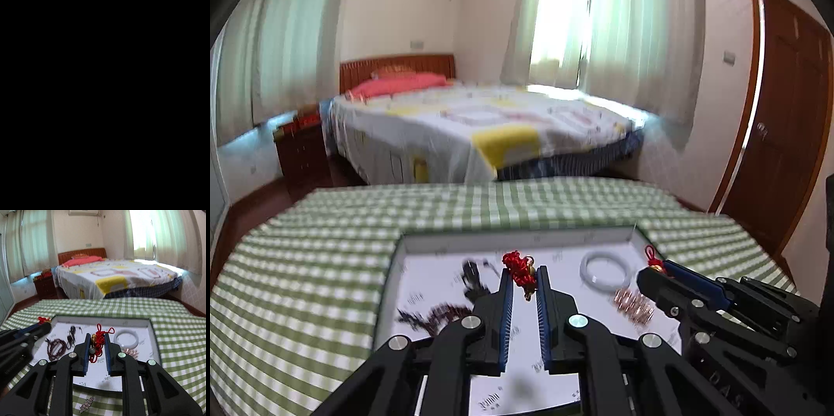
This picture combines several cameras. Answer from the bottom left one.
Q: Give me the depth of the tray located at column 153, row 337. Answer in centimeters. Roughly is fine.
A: 23
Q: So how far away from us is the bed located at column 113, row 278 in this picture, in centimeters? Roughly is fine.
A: 58
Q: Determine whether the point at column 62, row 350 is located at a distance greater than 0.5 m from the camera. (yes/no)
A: No
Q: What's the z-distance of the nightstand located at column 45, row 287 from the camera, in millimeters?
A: 1845
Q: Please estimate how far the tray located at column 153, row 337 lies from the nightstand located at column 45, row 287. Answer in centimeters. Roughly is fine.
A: 222
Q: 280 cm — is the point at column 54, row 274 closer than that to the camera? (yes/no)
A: Yes
